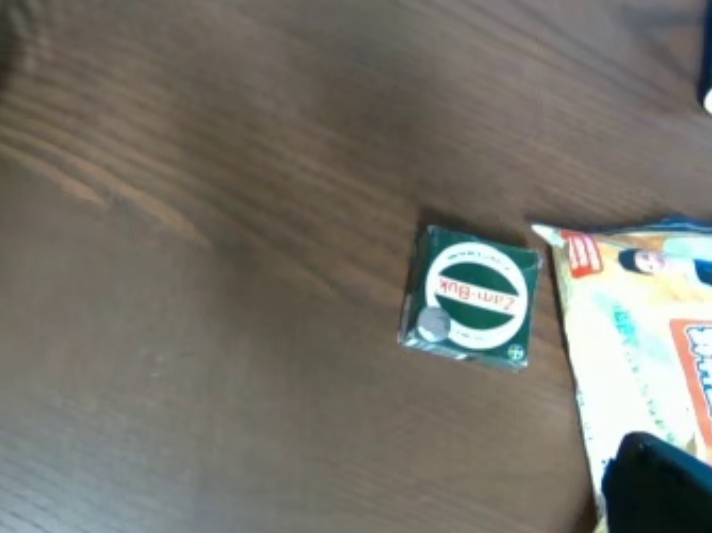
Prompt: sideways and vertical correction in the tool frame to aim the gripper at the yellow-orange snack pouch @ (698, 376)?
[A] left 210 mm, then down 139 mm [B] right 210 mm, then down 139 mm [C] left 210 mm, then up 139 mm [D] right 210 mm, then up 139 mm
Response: B

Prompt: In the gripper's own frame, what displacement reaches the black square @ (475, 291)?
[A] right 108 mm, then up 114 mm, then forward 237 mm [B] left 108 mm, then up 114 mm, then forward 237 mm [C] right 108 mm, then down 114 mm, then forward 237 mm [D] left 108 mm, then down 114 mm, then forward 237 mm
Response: C

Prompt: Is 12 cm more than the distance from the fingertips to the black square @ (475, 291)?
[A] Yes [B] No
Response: B

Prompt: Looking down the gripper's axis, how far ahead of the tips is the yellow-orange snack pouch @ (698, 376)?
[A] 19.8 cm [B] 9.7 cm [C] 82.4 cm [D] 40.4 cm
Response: A

